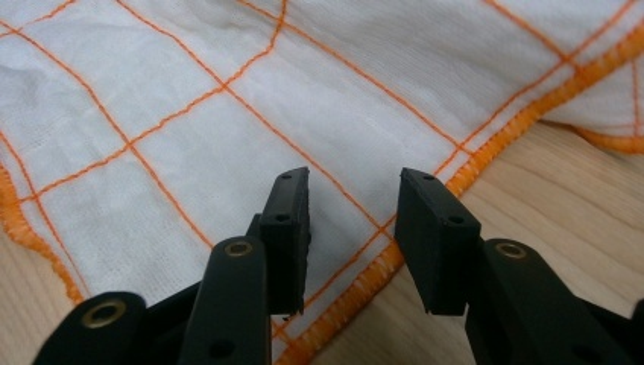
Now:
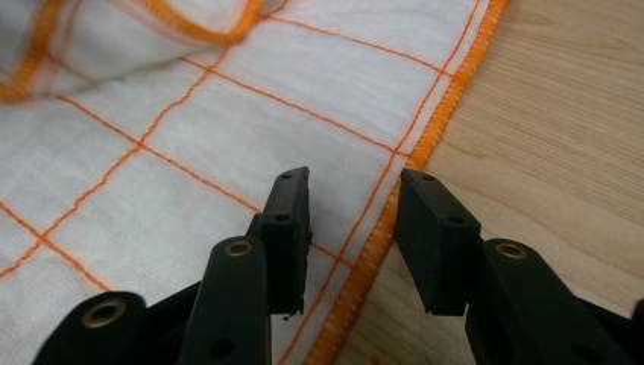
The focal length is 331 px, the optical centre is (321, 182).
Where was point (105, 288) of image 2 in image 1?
hidden
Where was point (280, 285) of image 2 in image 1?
on the gripper
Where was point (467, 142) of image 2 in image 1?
[625, 212]
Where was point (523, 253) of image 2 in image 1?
on the gripper
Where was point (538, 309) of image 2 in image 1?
on the gripper
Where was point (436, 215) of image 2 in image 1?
on the gripper
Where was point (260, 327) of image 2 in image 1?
on the gripper
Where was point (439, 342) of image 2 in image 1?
moved
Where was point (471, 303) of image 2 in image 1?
on the gripper
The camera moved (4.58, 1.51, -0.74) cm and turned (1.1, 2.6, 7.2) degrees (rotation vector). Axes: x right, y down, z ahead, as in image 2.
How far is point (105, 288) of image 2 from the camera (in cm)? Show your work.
Same point in image 1: hidden, so can't triangulate
Estimated depth ≈ 10.3 cm
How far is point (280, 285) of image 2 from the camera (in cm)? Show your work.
Same point in image 1: it moves with the camera, so can't triangulate
Estimated depth ≈ 7.2 cm
